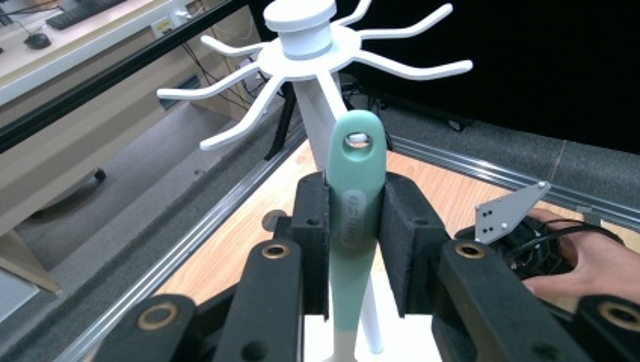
I'd like the distance from the camera to the spatula handle.
0.11 meters, roughly.

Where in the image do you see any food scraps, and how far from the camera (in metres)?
I can't find the food scraps in this picture.

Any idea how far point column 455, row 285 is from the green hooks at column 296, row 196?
The camera can't see the green hooks from here.

